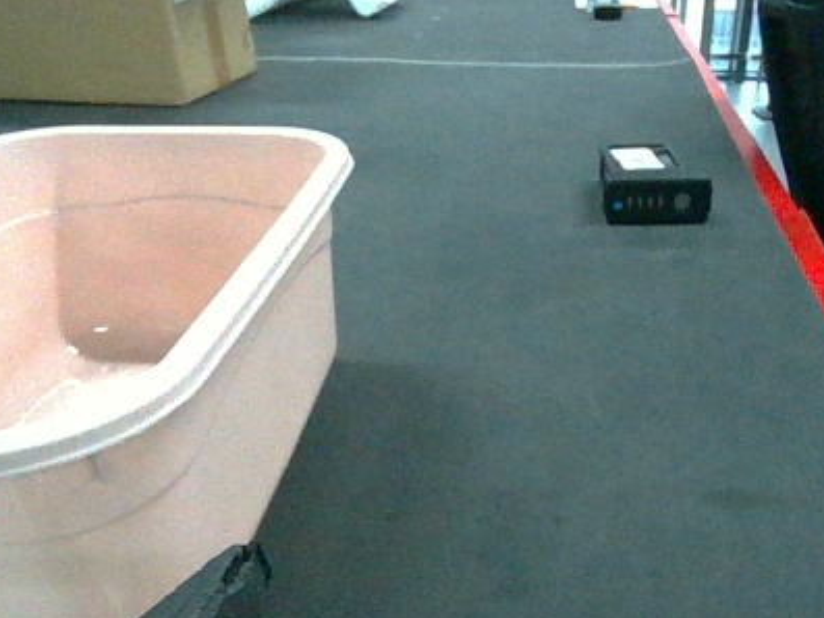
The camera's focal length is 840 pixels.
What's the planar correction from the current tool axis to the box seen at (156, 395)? Go 124 millimeters left and 62 millimeters down.
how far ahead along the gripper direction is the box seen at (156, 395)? 142 millimeters along the approach axis.
